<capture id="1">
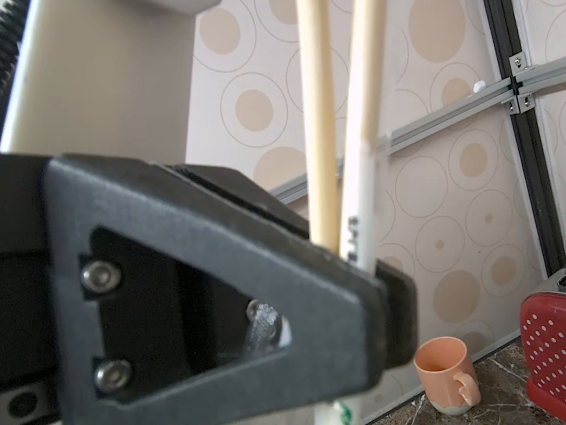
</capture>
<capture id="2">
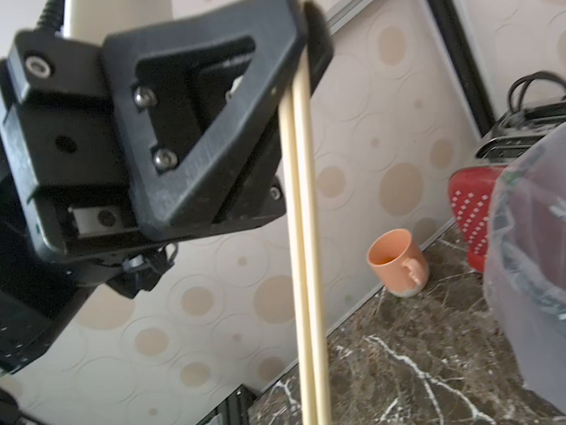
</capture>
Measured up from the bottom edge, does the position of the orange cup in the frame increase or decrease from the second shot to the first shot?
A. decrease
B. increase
A
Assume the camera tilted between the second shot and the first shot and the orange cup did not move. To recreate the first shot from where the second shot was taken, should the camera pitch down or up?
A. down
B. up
B
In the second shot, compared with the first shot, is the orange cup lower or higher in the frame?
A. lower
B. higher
B
